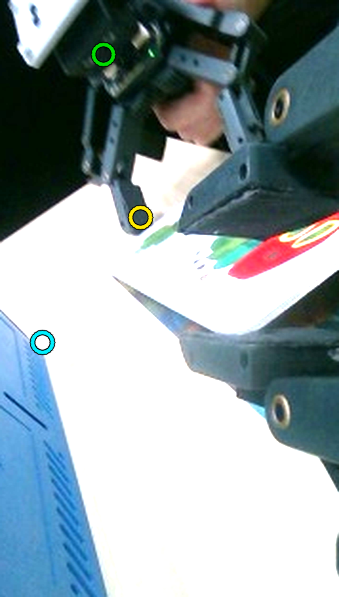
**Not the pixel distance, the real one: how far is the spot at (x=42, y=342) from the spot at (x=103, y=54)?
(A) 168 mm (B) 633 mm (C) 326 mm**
A

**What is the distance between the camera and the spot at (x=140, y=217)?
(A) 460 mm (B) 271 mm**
B

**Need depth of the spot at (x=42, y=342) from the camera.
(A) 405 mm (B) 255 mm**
B

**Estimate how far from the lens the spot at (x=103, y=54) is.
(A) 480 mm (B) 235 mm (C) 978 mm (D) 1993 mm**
B

